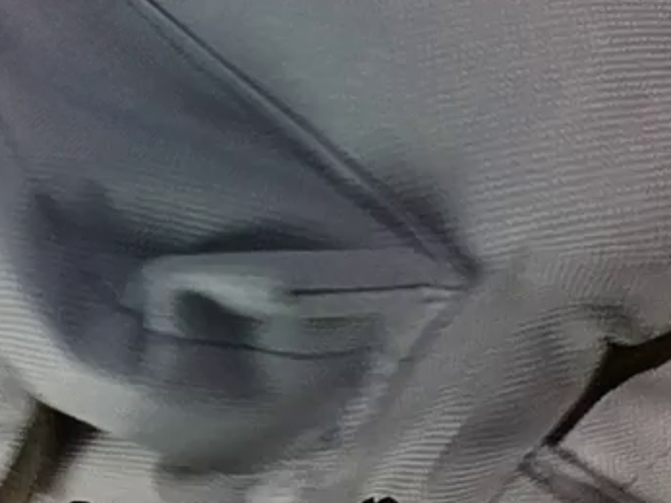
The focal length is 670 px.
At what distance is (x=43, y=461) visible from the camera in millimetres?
109

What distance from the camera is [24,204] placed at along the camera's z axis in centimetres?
9.6

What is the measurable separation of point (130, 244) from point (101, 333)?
0.015 metres

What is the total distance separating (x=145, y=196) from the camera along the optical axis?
3.89 inches

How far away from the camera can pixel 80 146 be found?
105 millimetres

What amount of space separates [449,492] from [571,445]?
0.023 meters

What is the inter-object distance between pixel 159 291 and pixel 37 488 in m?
0.054

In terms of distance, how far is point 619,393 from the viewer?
0.102 m

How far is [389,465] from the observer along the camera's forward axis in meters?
0.115

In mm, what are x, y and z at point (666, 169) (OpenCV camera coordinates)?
(48, -11, 87)

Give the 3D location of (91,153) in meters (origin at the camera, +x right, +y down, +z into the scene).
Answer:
(-0.040, -0.016, 0.104)

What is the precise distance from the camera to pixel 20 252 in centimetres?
9.1

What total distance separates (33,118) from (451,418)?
0.090m

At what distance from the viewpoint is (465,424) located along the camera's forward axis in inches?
4.30

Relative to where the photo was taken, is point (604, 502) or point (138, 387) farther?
point (604, 502)

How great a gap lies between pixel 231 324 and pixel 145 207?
0.022 metres

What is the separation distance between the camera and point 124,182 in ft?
0.329

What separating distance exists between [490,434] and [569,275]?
1.22 inches

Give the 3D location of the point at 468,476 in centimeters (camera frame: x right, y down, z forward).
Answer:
(2.4, 4.0, 11.3)
